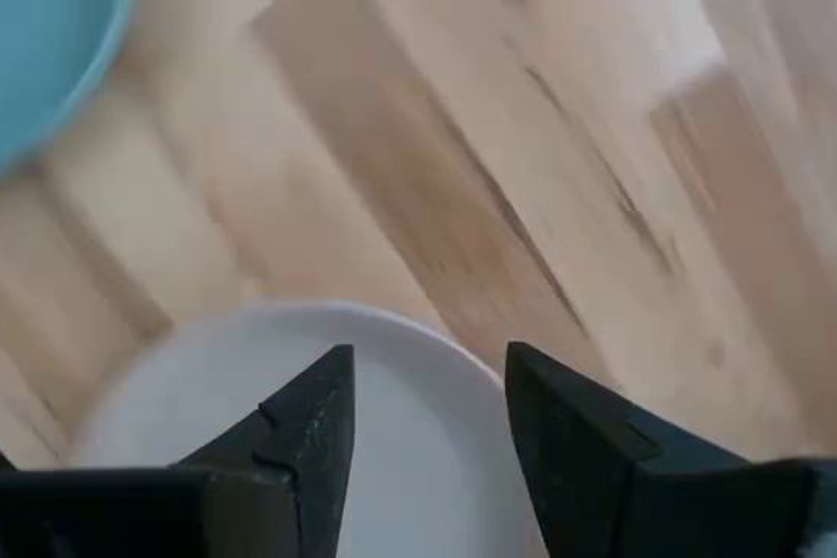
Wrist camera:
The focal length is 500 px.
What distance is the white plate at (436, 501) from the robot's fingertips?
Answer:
Around 12.7 cm
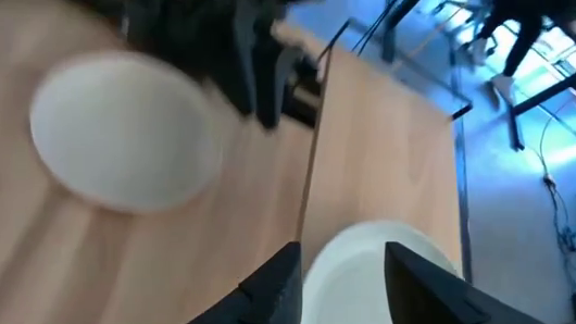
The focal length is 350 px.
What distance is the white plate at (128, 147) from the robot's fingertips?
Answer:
Around 35.7 cm
